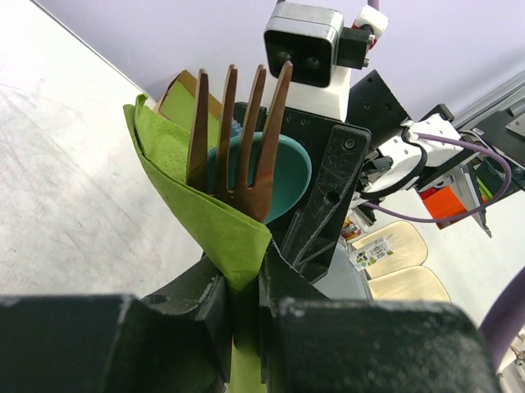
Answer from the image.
**what sideways move puts the gripper in line with the napkin at (x=234, y=241) in cm?**
0.3 centimetres to the left

**How far are the pincers' tips from the copper fork in cm?**
About 3.7 centimetres

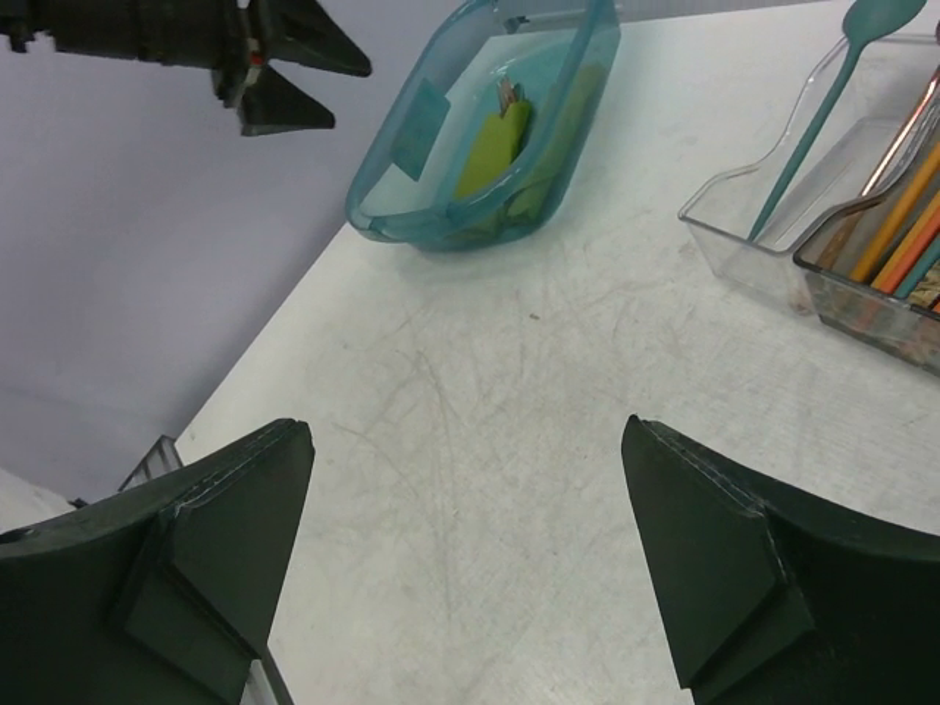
**what sideways move puts the gripper in line with the teal spoon at (x=870, y=21) in cm?**
24.8 centimetres to the right

